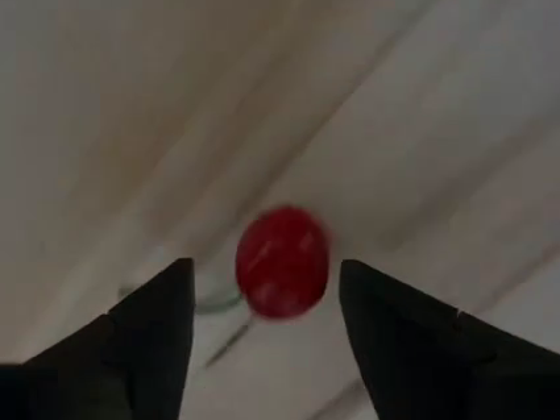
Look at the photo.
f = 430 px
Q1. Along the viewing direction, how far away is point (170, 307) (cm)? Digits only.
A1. 7.7

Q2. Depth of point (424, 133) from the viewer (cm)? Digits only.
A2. 10.8

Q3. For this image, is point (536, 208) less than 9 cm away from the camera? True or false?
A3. False.

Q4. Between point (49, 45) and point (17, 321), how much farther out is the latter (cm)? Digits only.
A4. 2.4

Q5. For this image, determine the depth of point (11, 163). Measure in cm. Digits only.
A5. 10.1

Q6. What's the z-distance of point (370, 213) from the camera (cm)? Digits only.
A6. 11.4

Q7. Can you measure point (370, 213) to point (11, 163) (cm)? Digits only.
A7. 9.3

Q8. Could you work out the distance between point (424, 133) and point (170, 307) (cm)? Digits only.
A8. 7.3

